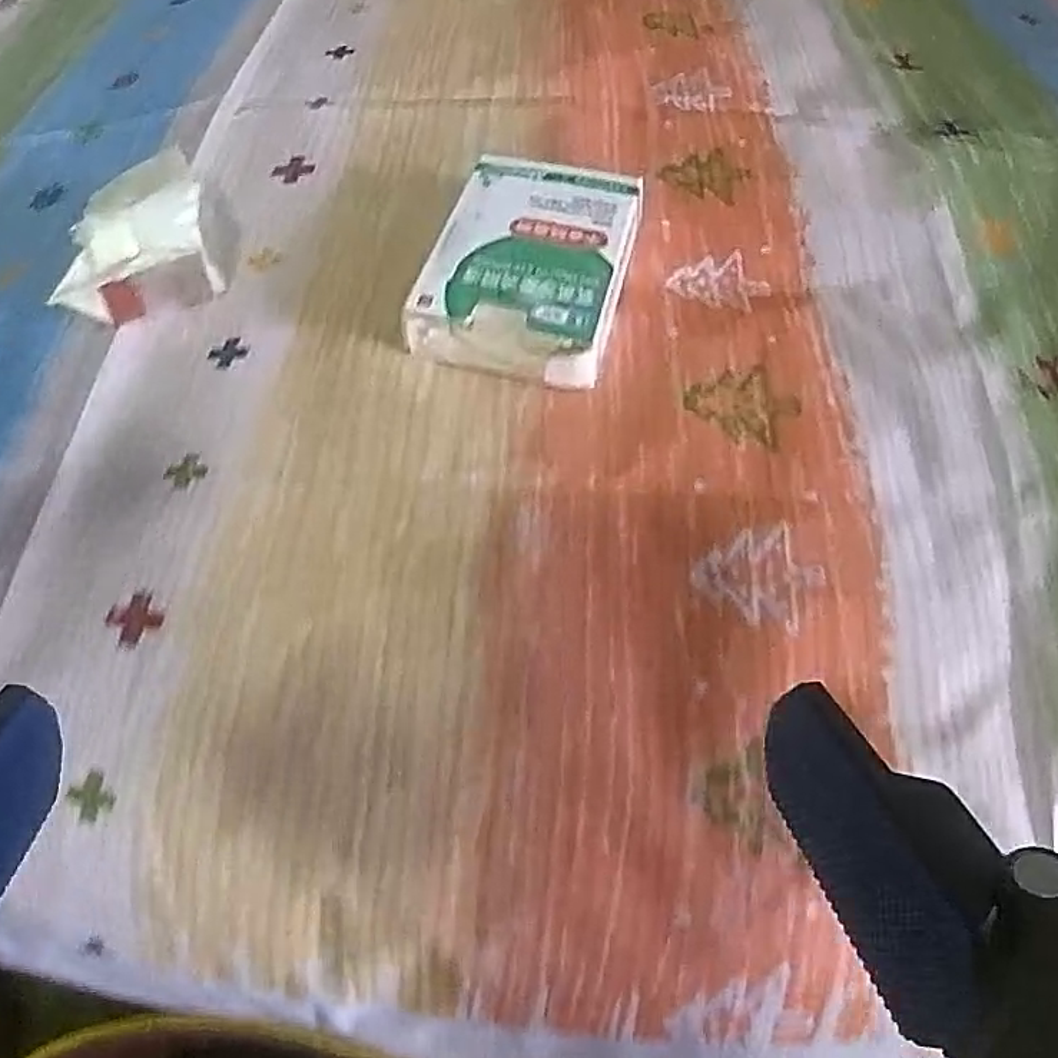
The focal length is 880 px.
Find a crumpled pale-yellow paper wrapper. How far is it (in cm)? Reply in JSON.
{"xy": [142, 242], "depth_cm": 32.9}
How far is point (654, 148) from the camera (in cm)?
39.1
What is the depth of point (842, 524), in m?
0.265
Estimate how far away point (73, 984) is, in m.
0.254
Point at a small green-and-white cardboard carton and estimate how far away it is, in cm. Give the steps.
Location: (529, 271)
Edge pixels: (433, 244), (621, 288)
Span in pixels = √((621 - 433)² + (288 - 244)²) = 193 px
Physical span ≈ 7.3 cm
Distance = focal length · physical span / span in pixels = 880 · 7.3 / 193 = 33.3 cm
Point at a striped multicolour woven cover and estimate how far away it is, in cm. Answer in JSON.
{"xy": [707, 550], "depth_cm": 26.6}
